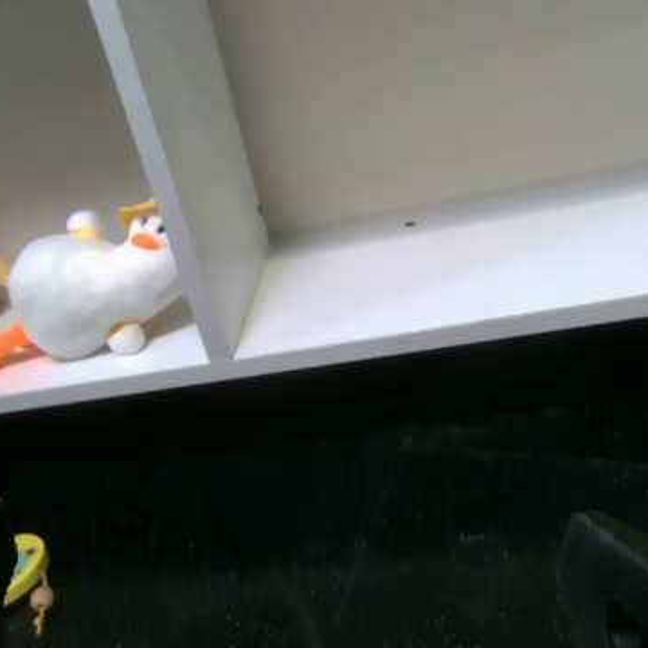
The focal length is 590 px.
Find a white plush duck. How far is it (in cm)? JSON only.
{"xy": [90, 287], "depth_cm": 34.1}
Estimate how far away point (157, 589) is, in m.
0.31
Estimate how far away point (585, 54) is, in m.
0.43
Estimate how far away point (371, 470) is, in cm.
34.8
